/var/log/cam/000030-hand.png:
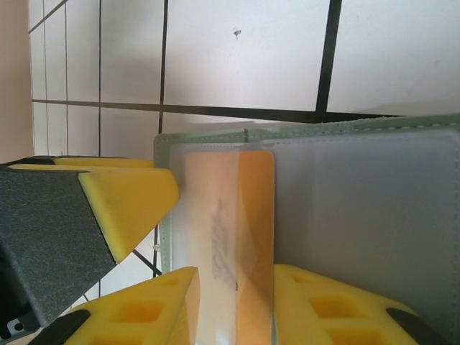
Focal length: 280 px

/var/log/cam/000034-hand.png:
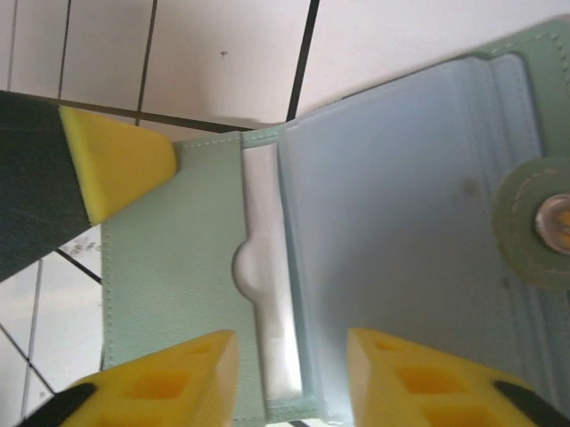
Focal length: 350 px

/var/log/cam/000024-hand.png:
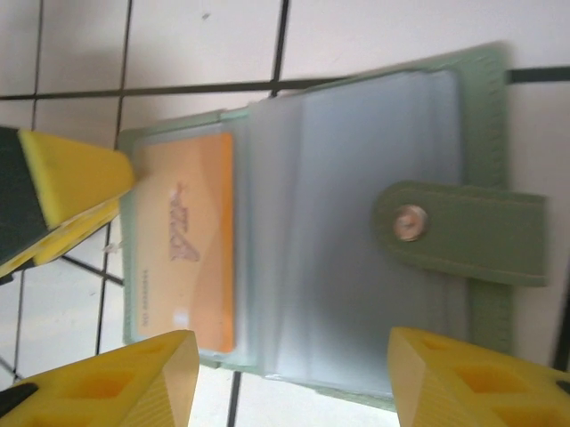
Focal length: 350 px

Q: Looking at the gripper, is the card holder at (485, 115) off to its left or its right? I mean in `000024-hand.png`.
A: right
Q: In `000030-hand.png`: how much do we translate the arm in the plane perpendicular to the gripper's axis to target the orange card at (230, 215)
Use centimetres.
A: left: 0.2; up: 1.2
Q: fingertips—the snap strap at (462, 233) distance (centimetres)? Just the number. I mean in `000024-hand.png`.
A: 5.2
